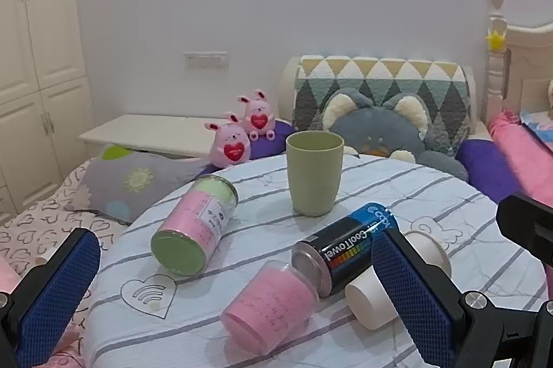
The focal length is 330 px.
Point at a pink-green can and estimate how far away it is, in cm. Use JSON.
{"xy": [186, 240], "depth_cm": 33.1}
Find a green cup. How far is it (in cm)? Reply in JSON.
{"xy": [313, 153], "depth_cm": 40.8}
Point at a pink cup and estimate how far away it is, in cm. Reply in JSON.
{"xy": [278, 301], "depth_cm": 24.9}
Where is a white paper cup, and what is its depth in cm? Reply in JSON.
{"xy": [370, 303], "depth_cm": 23.5}
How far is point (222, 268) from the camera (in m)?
0.360
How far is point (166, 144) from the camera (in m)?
1.439
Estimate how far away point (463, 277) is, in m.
0.276
